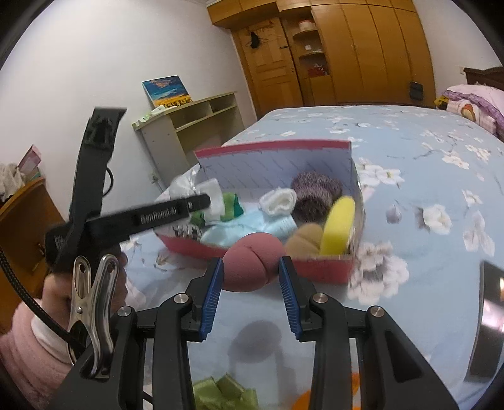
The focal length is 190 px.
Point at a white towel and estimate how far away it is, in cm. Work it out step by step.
Location: (279, 201)
Edge pixels: (277, 188), (277, 215)
Span in pixels = 215 - 188 = 27 px
Real span ≈ 3.5 cm
Depth = focal length * real span / span in pixels = 190 * 3.5 / 27 = 24.6 cm
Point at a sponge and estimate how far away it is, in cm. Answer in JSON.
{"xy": [338, 228], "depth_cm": 16.1}
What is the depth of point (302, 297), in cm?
7.8
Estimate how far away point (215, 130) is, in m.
2.173
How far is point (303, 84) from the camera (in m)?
2.615
